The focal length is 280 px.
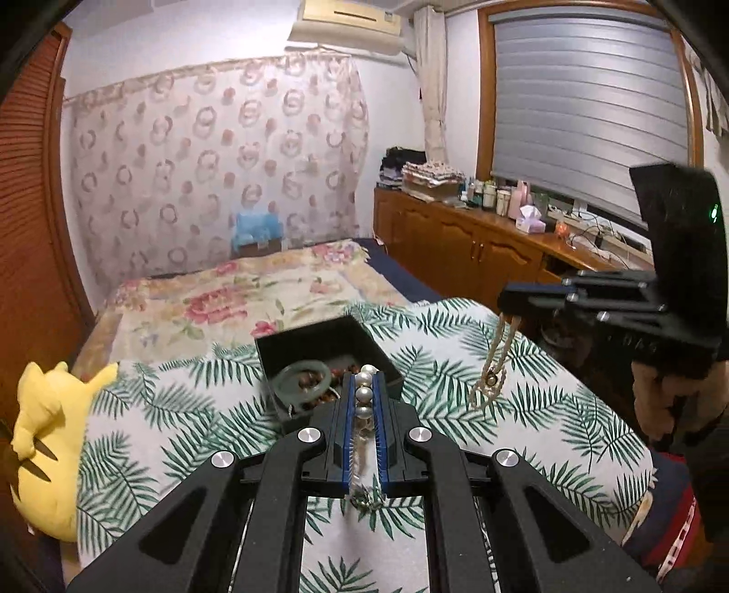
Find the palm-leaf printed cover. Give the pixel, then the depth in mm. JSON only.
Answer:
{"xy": [547, 410], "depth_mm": 291}

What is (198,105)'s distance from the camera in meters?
1.252

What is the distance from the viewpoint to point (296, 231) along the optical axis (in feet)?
6.772

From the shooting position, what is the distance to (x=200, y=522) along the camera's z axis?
0.136 feet

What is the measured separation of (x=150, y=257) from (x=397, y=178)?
1959 mm

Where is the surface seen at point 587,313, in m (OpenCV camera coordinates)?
(0.119, 0.002, 0.114)

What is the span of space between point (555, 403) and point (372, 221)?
2.245 m

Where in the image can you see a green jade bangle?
(301, 381)

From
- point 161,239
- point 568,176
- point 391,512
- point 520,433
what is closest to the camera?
point 391,512

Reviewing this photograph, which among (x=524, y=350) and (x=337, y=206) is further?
(x=337, y=206)

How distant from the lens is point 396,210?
201.9 cm

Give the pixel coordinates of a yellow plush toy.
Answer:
(46,438)

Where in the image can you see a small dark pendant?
(491, 379)

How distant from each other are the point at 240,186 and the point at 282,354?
6.059ft

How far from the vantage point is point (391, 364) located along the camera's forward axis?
289mm

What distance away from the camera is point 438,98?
64.24 inches

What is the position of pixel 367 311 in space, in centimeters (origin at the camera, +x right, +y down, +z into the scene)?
(0.8, 0.3, 73.0)

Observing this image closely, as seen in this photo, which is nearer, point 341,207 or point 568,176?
point 568,176

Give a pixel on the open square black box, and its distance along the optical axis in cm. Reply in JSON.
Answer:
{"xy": [283, 346], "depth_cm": 33.2}

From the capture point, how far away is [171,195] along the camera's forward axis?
1.473 m

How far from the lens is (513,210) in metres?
1.384

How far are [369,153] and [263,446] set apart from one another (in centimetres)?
225.9

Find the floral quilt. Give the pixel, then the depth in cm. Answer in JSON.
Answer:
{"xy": [255, 296], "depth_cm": 108.2}
